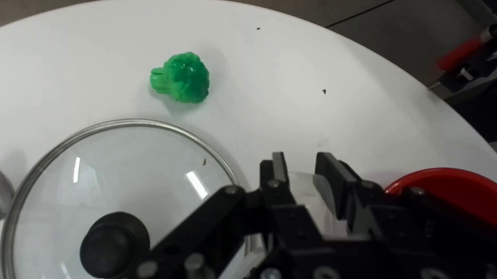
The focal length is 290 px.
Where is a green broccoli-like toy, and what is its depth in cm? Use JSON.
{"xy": [178, 80], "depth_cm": 27.4}
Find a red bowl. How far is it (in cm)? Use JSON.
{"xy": [459, 186], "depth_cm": 28.8}
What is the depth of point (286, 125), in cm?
32.3
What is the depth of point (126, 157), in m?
0.31
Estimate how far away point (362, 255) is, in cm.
9.0
